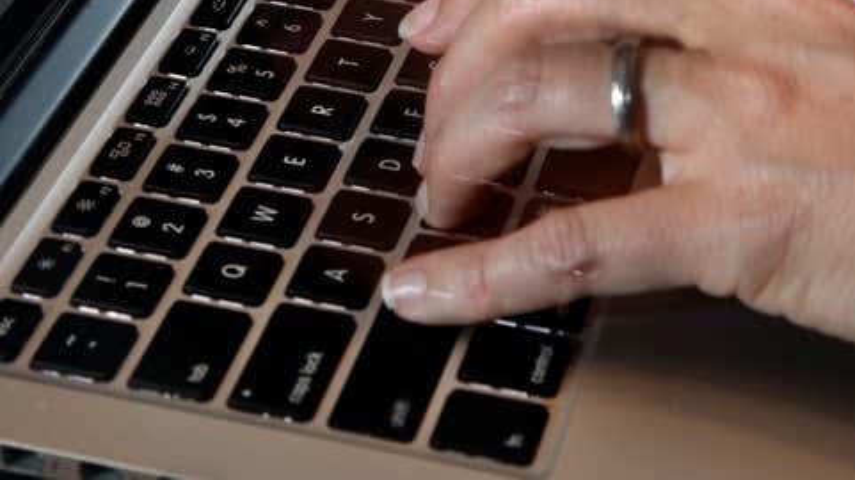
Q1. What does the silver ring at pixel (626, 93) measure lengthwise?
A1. 0.8 inches

